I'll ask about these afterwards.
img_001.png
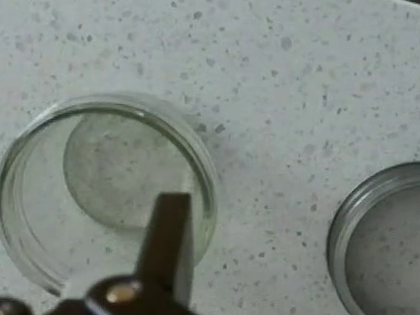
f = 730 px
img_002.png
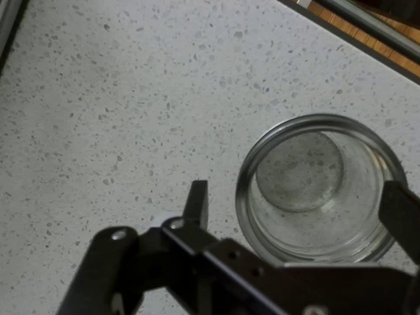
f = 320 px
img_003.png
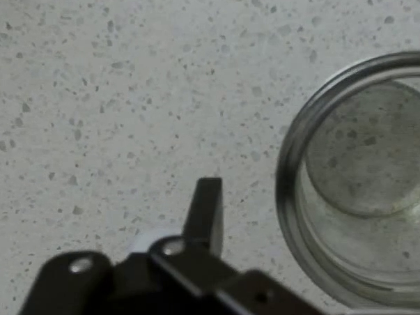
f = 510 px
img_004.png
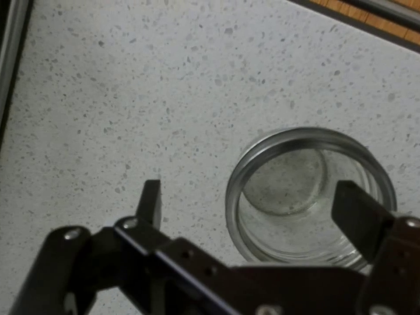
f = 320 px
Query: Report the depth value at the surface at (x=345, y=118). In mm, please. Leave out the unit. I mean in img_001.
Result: 328
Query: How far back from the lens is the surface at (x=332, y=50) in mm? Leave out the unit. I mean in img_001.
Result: 320
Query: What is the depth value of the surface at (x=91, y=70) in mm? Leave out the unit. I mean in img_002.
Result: 227
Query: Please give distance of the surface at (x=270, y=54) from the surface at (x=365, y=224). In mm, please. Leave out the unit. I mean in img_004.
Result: 131
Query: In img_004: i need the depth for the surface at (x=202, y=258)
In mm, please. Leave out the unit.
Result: 89
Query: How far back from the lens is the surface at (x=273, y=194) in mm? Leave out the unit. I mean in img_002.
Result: 231
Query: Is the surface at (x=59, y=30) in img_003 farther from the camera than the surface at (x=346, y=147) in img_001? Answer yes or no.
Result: no
